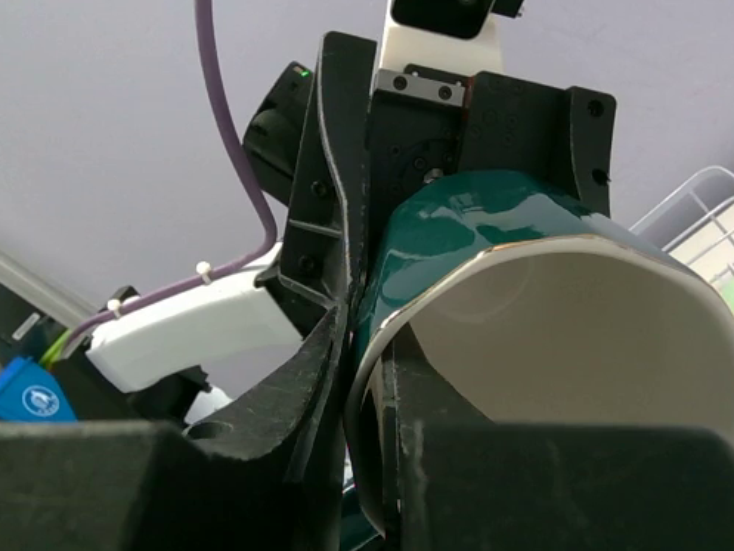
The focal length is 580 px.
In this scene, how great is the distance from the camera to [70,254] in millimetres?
788

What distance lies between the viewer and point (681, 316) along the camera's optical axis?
126mm

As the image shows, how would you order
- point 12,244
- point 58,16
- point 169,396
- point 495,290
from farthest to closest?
point 12,244 > point 58,16 > point 169,396 > point 495,290

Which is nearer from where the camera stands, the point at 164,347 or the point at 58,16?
the point at 164,347

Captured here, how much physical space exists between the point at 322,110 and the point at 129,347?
11.72 inches

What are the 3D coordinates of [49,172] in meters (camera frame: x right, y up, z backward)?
(-0.398, 0.130, -0.733)

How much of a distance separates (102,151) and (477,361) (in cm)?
66.7

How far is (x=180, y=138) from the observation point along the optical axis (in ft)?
2.292

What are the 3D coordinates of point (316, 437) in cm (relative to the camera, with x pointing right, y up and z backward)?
(-0.7, -2.1, -7.7)

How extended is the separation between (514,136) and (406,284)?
15.2cm

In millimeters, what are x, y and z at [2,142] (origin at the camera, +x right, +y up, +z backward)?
(-450, 164, -719)

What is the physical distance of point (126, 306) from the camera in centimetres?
46.5

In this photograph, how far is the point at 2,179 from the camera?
0.742m

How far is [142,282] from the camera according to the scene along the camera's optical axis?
2.628 ft

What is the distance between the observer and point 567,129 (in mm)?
233

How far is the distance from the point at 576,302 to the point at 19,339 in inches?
36.41

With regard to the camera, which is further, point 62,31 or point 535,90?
point 62,31

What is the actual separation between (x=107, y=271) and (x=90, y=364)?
0.378 m

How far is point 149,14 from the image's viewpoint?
632 millimetres

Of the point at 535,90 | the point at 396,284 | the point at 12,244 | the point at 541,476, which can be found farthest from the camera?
the point at 12,244

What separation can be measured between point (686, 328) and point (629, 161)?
24.19 inches

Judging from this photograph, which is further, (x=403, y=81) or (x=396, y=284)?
(x=403, y=81)

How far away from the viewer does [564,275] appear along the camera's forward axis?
6.54 inches
